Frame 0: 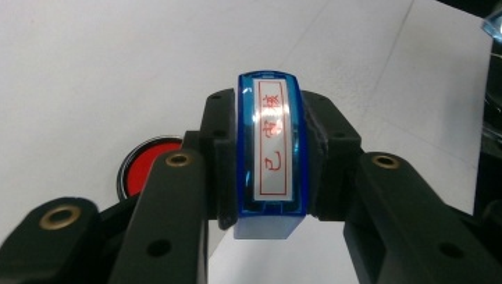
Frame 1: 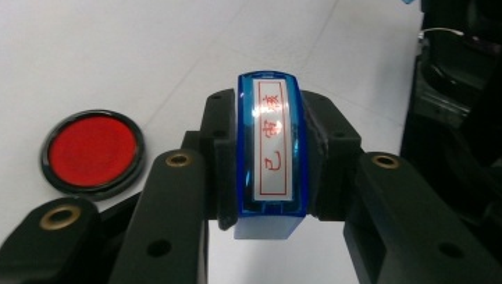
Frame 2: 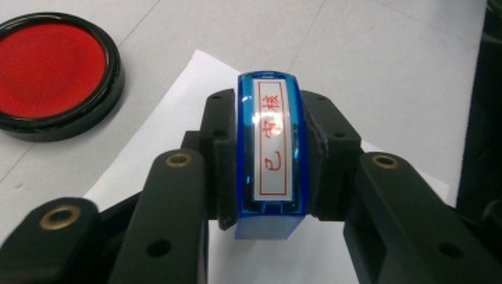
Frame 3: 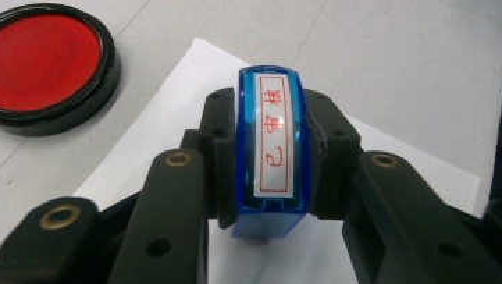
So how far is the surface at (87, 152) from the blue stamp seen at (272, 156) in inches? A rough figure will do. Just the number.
4
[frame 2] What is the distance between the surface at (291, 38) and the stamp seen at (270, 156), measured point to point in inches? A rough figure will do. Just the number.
5
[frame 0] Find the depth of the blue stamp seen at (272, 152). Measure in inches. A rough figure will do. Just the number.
3
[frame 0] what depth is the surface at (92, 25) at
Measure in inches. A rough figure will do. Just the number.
11
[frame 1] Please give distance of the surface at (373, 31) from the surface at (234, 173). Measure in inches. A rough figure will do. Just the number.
13
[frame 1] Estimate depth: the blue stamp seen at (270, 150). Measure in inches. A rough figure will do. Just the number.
3
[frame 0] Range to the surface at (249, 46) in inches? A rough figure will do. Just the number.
12
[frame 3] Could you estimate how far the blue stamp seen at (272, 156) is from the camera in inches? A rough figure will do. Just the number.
4
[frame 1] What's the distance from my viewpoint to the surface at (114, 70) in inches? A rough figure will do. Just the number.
10
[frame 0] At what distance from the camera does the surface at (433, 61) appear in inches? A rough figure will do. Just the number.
13
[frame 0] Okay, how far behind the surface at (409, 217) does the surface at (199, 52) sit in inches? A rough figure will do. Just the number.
9
